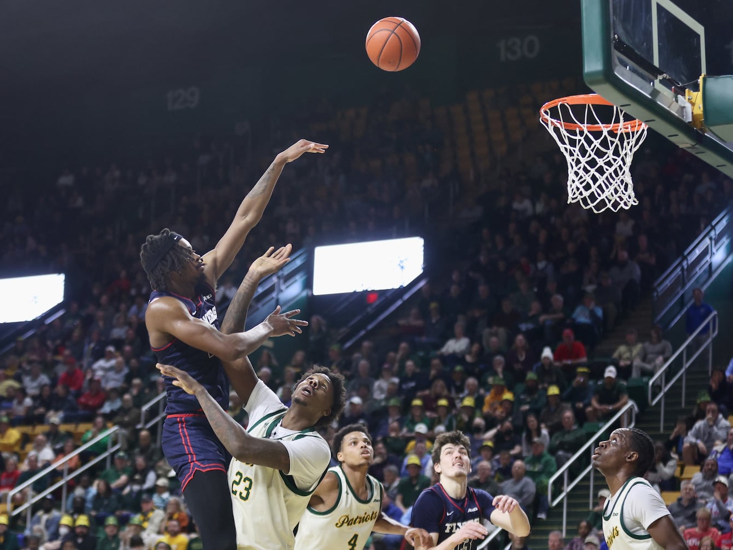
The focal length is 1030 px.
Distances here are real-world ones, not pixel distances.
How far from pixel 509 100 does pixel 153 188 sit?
752cm

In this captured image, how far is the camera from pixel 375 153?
1936 cm

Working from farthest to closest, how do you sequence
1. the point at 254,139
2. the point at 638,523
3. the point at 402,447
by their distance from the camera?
the point at 254,139
the point at 402,447
the point at 638,523

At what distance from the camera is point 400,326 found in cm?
1560

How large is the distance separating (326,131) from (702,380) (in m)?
9.89

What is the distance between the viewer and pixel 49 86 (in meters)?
23.1

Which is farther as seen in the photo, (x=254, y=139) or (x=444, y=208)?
(x=254, y=139)

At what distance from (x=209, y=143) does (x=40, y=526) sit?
10632mm

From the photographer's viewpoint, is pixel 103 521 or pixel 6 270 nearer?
pixel 103 521

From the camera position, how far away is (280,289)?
17277 mm

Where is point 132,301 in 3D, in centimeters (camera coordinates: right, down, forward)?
(-416, 47, 1830)

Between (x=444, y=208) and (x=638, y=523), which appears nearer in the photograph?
(x=638, y=523)

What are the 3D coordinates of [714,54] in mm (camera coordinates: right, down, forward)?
(2236, -1421, 6667)

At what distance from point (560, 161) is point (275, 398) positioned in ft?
41.4

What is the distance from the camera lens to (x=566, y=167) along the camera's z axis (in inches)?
673

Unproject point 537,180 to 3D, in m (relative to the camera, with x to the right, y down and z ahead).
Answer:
(2.80, -1.55, 16.93)

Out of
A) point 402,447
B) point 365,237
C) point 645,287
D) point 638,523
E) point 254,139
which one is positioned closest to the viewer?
point 638,523

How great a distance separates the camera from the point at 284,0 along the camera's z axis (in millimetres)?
19307

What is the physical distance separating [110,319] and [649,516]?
46.4ft

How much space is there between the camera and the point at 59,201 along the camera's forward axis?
21.9 metres

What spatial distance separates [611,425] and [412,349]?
3.72 metres

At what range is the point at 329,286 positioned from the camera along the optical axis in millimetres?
17899

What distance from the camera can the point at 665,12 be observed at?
6415 mm
